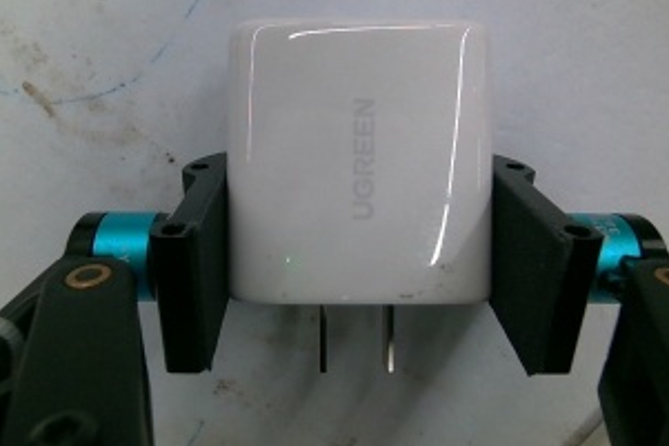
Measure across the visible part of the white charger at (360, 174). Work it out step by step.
Physical size ≈ 4.3 cm
Opposite edges: (360, 21), (360, 302)
Size in the image = 302 − 21 = 281 px
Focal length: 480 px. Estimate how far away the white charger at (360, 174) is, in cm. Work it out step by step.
Distance = focal length × physical size ÷ size in the image = 480 × 4.3 ÷ 281 = 7.3 cm
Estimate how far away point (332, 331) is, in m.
0.108
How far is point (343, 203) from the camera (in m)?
0.073
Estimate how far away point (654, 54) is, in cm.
10.9
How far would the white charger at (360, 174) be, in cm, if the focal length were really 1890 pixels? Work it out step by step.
Distance = focal length × physical size ÷ size in the image = 1890 × 4.3 ÷ 281 = 28.9 cm
